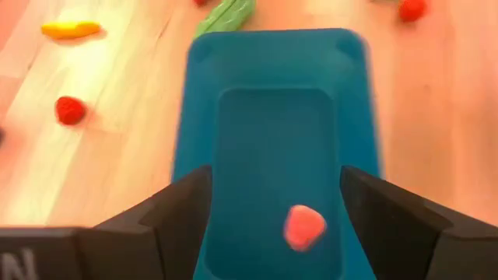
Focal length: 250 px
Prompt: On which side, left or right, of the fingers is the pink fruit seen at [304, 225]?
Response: right

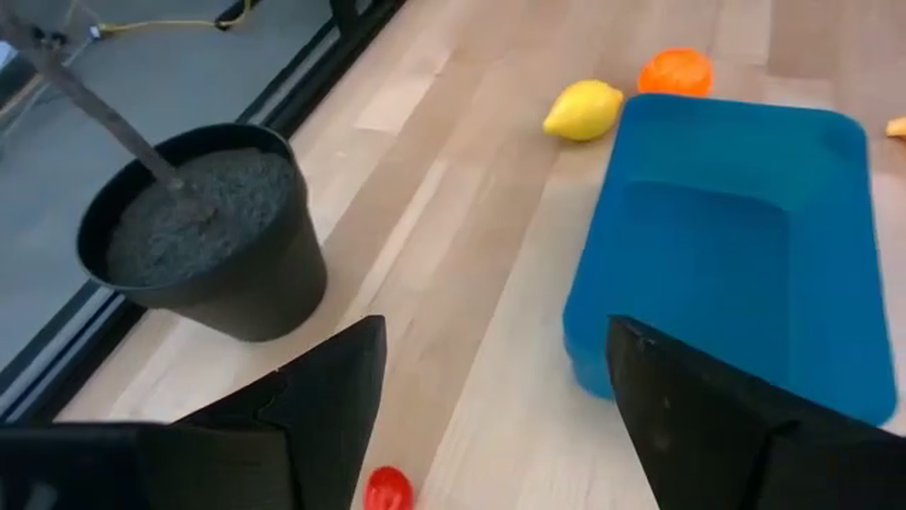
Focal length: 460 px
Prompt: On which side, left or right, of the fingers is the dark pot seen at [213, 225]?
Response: left

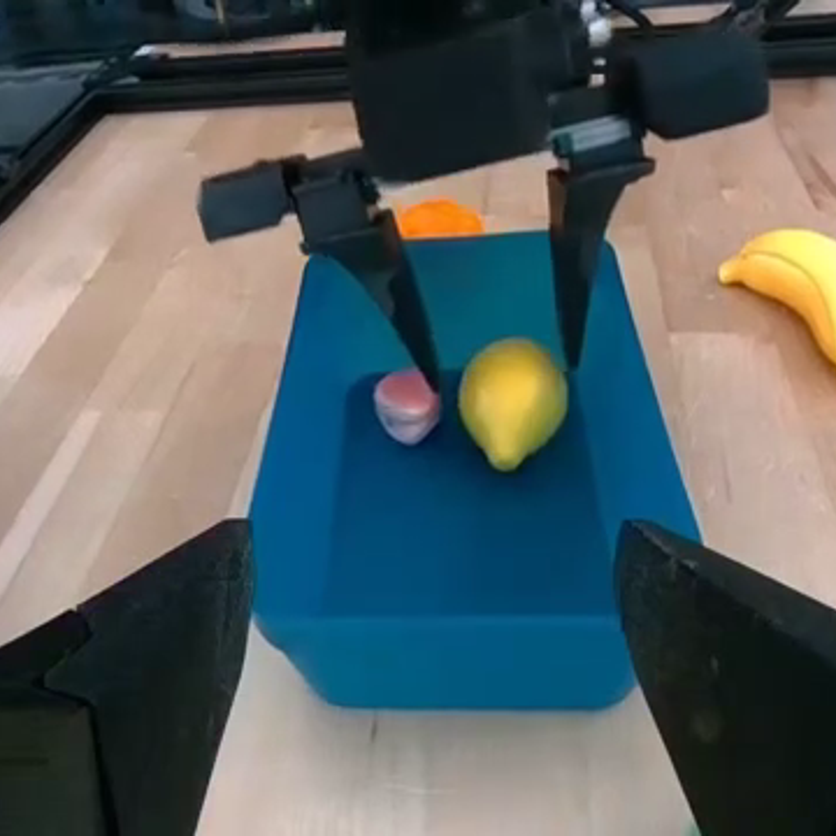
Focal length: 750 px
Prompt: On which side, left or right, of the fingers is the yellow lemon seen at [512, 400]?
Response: right

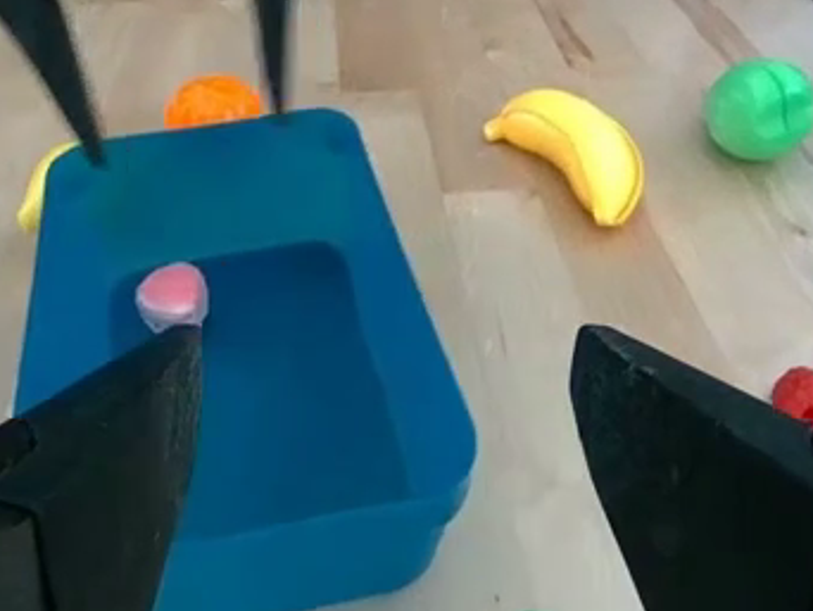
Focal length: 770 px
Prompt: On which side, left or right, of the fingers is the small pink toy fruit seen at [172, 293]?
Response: left

